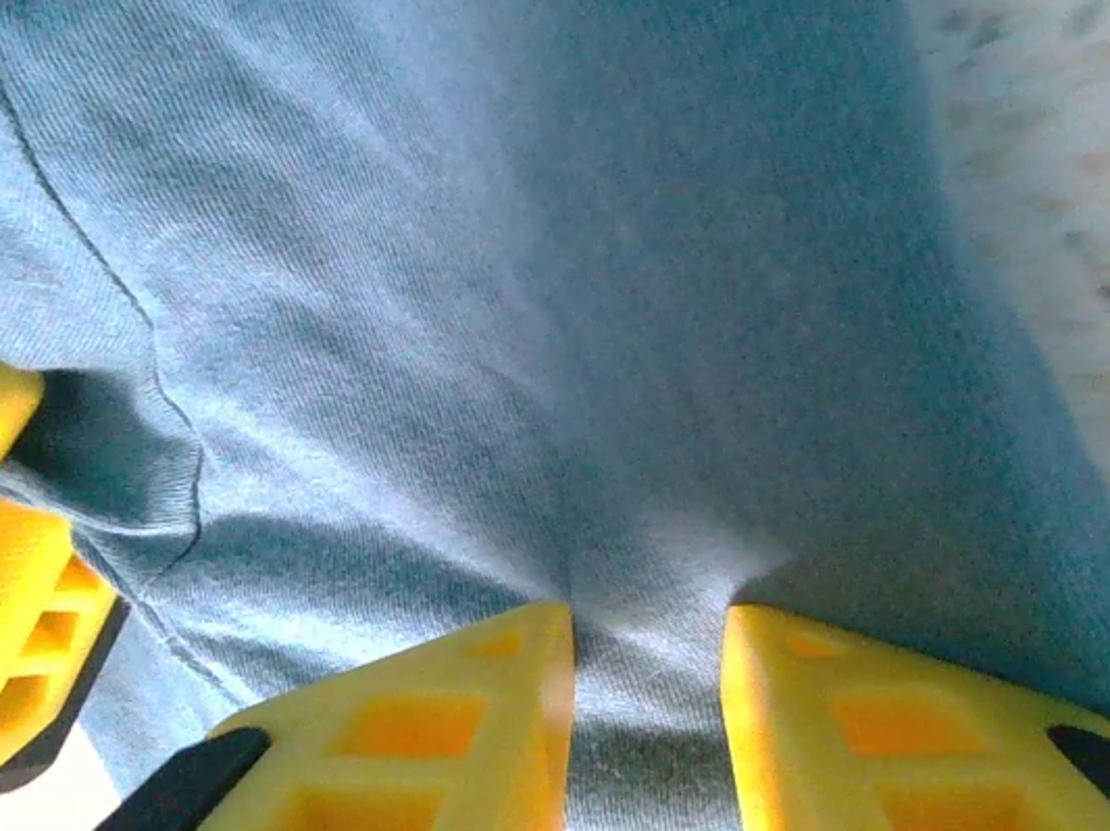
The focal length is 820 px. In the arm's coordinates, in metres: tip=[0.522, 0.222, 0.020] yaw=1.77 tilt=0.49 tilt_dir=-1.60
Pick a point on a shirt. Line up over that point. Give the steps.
Shirt: at (552, 246)
Spot straight below the gripper: (658, 634)
Error right in the picture ≈ -0.013 m
Error up in the picture ≈ 0.045 m
Picture right, in the arm's axes = (cos(yaw), sin(yaw)) = (cos(1.77), sin(1.77)) = (-0.198, 0.980)
Picture up, in the arm's axes = (-sin(yaw), cos(yaw)) = (-0.980, -0.198)
Move = error right * picture right + error up * picture up = -0.013 * (-0.198, 0.980) + 0.045 * (-0.980, -0.198) = (-0.042, -0.022) m
Goal = tip + move = (0.522, 0.222) + (-0.042, -0.022) = (0.480, 0.200) m
Distance to move = sqrt((-0.042)^2 + (-0.022)^2) = 0.047 m
Lined up to begin with (within 0.02 m)? 0.047 >= 0.02, so no
